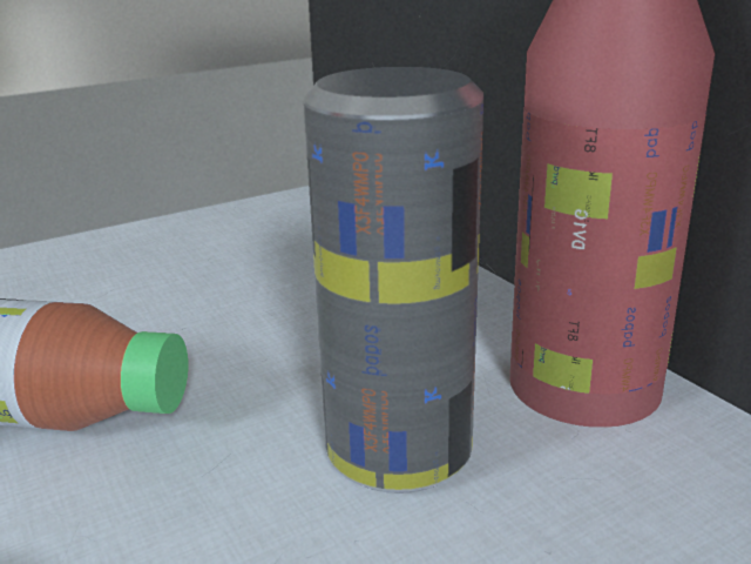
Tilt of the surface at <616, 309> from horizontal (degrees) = 90
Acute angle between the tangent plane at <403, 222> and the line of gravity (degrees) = 0
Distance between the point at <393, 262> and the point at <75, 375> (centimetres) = 13
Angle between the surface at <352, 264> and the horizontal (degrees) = 90
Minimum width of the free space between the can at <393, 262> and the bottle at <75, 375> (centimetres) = 6
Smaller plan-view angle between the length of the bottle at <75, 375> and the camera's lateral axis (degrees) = 10
